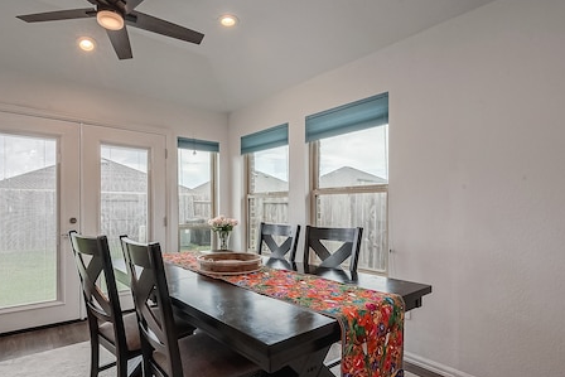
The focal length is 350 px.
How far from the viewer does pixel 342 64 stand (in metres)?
3.08

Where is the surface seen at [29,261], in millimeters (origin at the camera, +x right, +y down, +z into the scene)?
(-2259, 653, 2885)

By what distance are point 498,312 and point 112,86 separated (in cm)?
368

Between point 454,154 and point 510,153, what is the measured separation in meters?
0.31

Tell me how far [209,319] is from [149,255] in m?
0.33

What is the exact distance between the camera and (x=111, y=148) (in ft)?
11.2

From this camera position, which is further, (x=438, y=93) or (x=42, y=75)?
(x=42, y=75)

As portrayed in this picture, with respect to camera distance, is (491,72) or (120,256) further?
(120,256)

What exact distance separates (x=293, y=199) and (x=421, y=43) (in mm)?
1742

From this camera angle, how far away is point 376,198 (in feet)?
9.71

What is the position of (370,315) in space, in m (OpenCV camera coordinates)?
(0.33, 0.49, 1.38)

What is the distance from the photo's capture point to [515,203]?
7.08 ft

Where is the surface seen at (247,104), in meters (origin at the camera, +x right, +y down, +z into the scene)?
(-0.43, -1.00, 4.07)

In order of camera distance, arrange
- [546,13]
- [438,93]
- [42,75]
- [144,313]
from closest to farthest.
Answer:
[144,313], [546,13], [438,93], [42,75]

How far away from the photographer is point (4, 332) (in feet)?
8.98

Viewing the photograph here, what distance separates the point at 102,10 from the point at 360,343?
6.79 feet

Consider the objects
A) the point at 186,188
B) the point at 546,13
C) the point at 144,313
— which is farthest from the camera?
the point at 186,188

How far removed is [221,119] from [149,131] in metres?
1.00

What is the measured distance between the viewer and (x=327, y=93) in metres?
3.23

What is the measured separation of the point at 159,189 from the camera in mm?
3720

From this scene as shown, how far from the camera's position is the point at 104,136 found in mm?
3320

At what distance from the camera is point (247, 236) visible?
4.18 m

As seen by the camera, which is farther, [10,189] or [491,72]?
[10,189]
